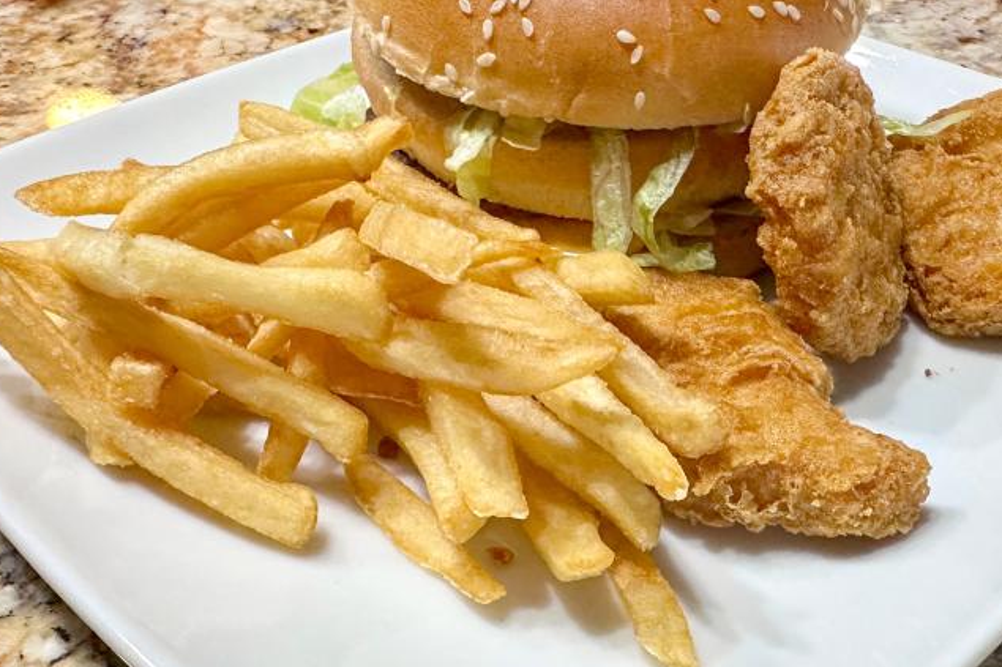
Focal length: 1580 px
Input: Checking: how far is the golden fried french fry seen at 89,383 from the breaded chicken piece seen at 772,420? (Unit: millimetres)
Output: 107 millimetres
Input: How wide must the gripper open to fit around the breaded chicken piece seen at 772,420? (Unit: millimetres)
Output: About 34 millimetres.
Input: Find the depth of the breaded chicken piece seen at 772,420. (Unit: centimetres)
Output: 25.5 centimetres or so.
